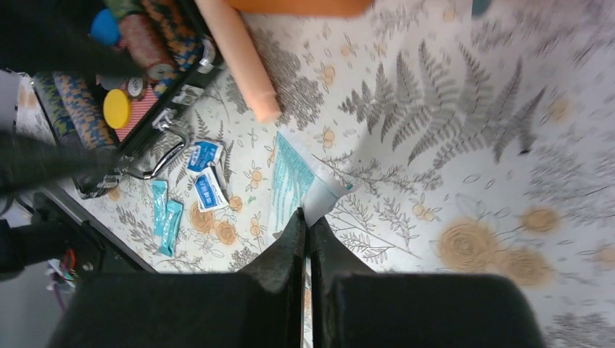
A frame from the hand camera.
Q1. Which of the spot at pixel 199,224 and the spot at pixel 413,154 is the camera farther from?
A1. Probably the spot at pixel 199,224.

Q2. Which of the spot at pixel 24,311 and the spot at pixel 589,231 is at the front, depth-wise?
A2. the spot at pixel 589,231

Q3. Tell me how far into the scene the spot at pixel 549,220 sits, measured from the camera.
A3. That's 0.230 m.

Q4. Which is closer to the camera if you compare the spot at pixel 468,22 and the spot at pixel 63,272?
A4. The spot at pixel 468,22 is in front.

